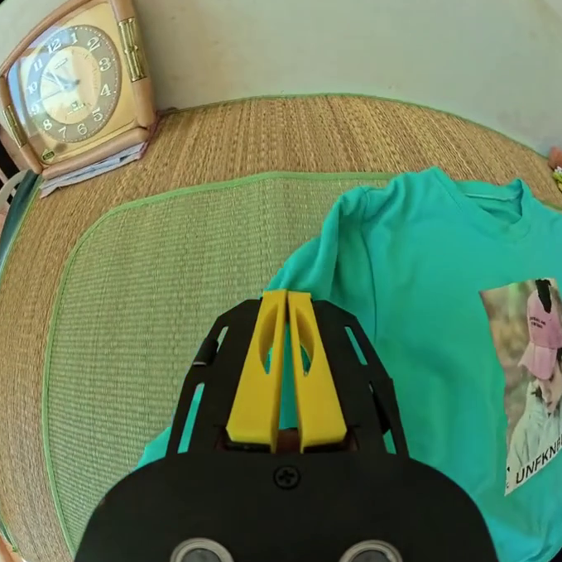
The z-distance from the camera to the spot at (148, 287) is 25.3 centimeters.
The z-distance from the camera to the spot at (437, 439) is 15.5 centimeters.
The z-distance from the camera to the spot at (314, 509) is 3.5 centimeters.
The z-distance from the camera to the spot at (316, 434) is 5.7 centimeters.
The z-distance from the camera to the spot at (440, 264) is 23.3 centimeters.
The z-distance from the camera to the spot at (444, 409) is 16.6 centimeters.
